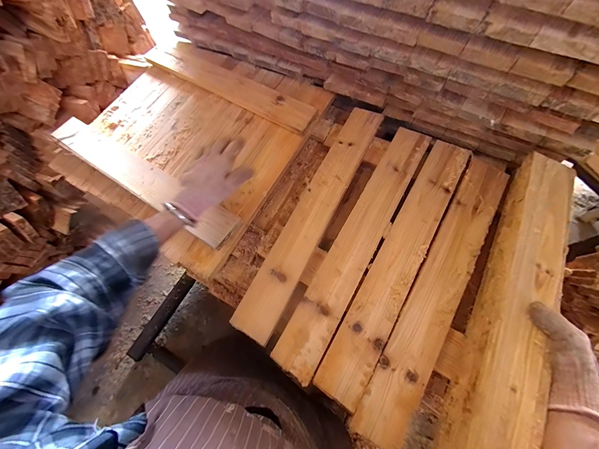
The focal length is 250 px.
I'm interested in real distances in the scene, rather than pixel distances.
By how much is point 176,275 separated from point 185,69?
3.224 ft

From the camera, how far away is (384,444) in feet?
1.163

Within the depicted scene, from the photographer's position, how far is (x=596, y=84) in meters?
0.357

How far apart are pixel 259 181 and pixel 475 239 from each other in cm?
42.1

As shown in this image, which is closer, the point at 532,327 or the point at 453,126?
the point at 532,327

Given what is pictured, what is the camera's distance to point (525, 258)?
14.73 inches

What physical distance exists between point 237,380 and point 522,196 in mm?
567

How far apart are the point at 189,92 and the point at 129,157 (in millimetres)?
230

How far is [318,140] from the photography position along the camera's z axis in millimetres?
605

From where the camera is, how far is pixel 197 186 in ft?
1.291

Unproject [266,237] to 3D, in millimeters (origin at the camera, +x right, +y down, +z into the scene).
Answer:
(-64, 25, 497)

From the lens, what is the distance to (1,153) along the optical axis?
60.0 cm

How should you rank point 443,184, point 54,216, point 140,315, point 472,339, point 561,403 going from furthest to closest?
1. point 140,315
2. point 54,216
3. point 443,184
4. point 472,339
5. point 561,403

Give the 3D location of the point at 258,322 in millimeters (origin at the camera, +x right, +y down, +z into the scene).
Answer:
(-67, 163, 420)

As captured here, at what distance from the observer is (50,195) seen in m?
0.699

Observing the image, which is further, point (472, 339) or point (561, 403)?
point (472, 339)

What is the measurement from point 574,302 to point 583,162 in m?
1.104

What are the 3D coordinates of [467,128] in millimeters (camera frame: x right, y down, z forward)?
(345, -197, 522)

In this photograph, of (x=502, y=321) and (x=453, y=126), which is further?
(x=453, y=126)

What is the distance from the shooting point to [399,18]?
431 mm

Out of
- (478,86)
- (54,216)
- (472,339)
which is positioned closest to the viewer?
(472,339)

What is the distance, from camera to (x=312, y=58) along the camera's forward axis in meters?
0.563

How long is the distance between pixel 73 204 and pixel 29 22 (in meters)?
0.434
